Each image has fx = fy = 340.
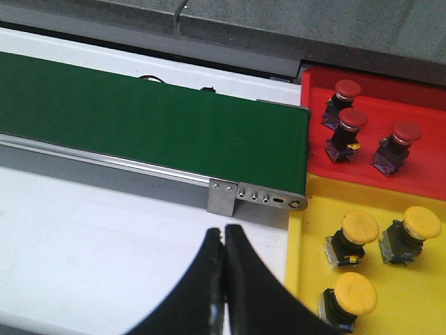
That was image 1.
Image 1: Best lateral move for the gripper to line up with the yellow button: right.
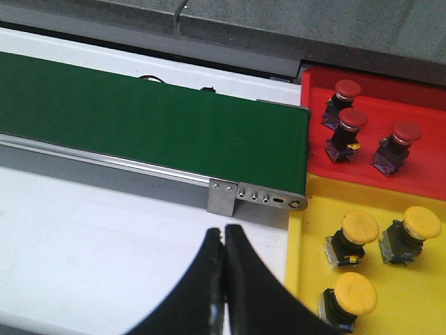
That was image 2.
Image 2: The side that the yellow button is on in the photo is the right.
